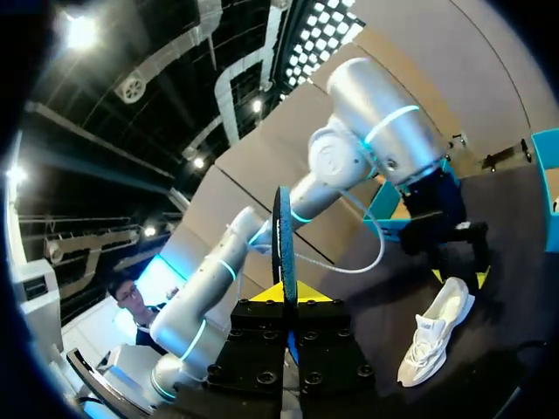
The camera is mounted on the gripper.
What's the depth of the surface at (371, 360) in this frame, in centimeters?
Somewhere near 38.6 centimeters.
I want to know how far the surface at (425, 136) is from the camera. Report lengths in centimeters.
16.3 centimeters from the camera.
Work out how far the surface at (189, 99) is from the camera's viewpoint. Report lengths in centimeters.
Around 353.4 centimeters.
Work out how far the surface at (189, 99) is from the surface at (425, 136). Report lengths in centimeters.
About 524.2 centimeters, straight-line.
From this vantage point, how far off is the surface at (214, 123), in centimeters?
That's 488.0 centimeters.
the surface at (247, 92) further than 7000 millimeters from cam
No.
